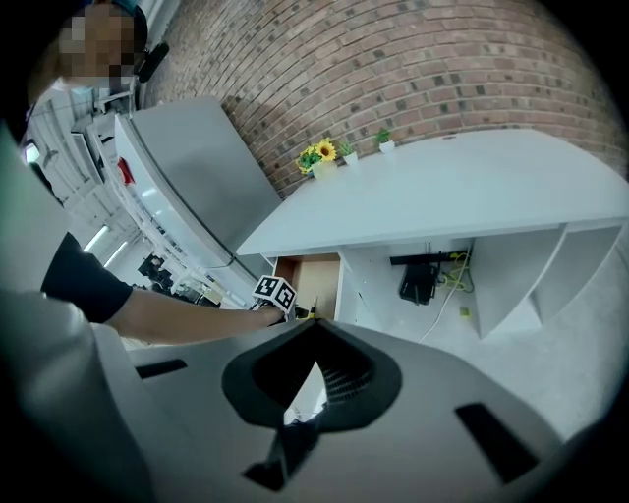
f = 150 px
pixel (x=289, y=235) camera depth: 34.4 centimeters
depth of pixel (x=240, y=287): 76.7 centimeters
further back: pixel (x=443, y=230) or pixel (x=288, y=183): Pixel (x=288, y=183)
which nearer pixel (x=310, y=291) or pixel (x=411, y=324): Pixel (x=310, y=291)
